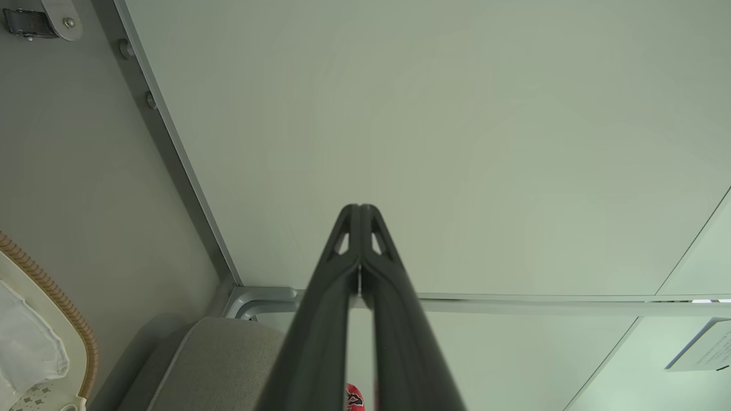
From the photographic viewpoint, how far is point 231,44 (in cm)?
51.1

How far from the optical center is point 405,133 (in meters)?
0.588

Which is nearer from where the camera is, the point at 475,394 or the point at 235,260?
the point at 235,260

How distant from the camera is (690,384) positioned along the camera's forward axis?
95.4cm

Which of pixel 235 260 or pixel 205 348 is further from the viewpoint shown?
pixel 235 260

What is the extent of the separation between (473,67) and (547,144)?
200mm

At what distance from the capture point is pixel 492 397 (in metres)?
1.107

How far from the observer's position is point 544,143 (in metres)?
0.570

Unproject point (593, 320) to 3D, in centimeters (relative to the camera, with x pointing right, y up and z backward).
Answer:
(59.6, -30.1, -82.9)

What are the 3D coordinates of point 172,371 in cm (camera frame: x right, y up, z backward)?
(-36.7, -31.7, -57.3)

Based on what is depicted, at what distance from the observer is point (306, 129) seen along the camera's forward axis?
59.6 centimetres

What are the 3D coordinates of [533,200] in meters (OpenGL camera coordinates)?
(0.339, 0.010, -0.644)

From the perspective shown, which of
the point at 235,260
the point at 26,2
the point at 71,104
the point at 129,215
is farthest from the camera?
the point at 235,260

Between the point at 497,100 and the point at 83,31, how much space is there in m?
0.719

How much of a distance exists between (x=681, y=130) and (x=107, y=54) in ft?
3.385

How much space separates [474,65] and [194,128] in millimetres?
537

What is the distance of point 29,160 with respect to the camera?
405mm

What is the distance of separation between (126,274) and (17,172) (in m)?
0.266

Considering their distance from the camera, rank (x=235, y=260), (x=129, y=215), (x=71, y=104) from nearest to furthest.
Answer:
1. (x=71, y=104)
2. (x=129, y=215)
3. (x=235, y=260)

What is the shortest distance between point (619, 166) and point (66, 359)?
91.0 cm

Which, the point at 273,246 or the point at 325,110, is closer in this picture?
the point at 325,110

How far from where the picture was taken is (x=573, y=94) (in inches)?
20.23

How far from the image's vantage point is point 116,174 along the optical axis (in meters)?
0.560
